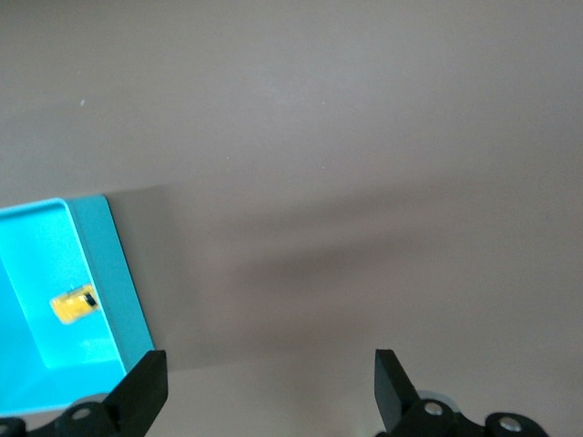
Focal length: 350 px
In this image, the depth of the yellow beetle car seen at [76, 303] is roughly five hundred eighty-five millimetres.
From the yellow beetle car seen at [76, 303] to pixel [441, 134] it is six hundred thirty-eight millimetres.
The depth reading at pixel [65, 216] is five hundred seventy-four millimetres.
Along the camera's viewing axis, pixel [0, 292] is five hundred ninety-six millimetres out.
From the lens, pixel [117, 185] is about five hundred sixty-one millimetres away.
